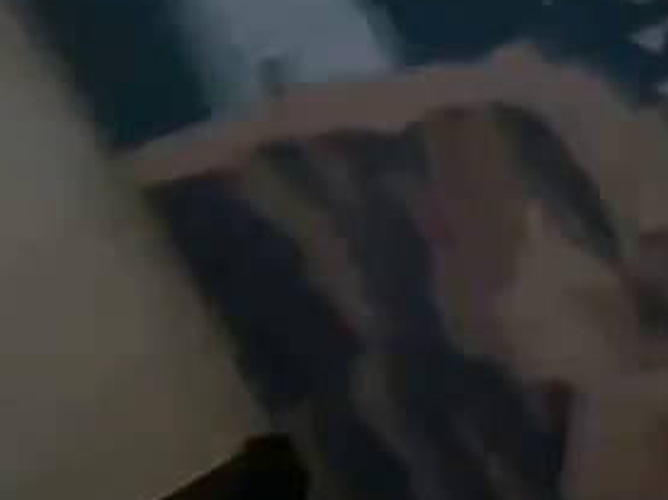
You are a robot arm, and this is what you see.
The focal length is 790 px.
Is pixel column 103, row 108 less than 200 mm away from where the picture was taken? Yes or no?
Yes.
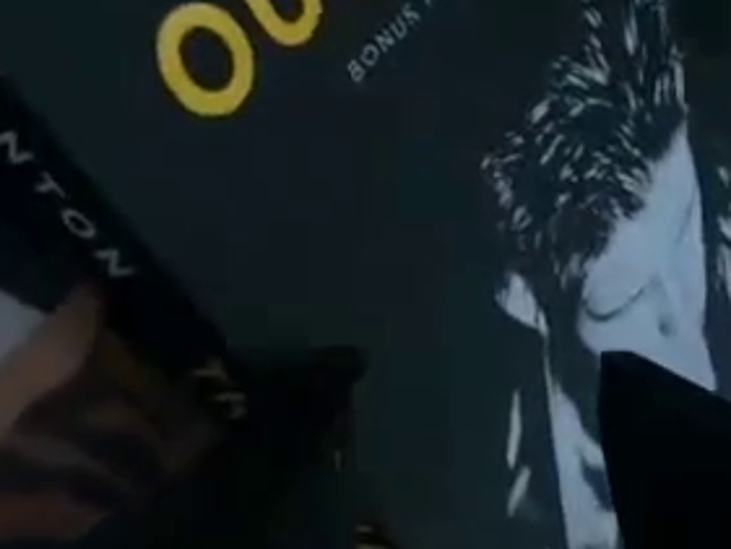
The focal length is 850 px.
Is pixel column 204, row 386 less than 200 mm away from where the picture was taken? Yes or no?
Yes.
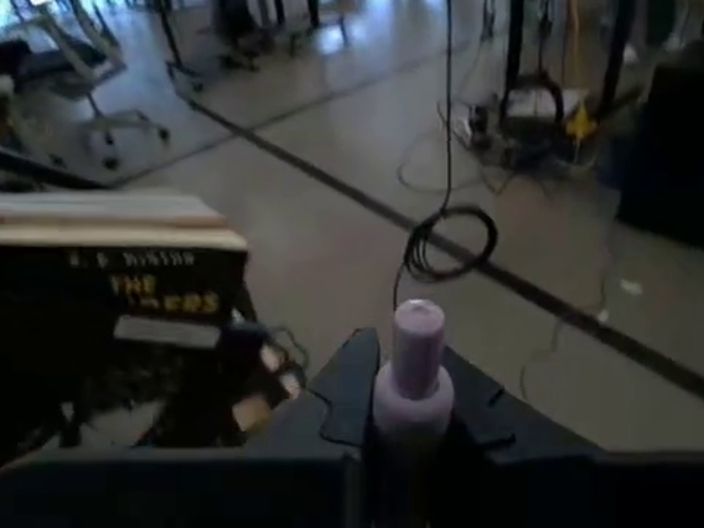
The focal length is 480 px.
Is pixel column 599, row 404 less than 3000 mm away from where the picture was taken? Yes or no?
Yes.
